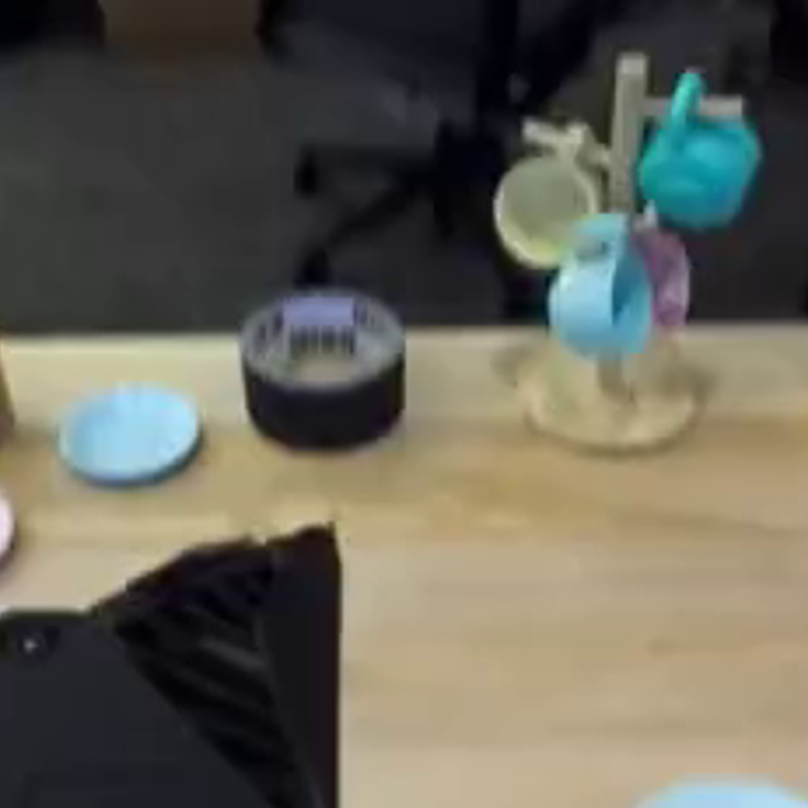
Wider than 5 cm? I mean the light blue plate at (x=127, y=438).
yes
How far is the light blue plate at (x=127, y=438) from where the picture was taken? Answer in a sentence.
The depth of the light blue plate at (x=127, y=438) is 733 mm.
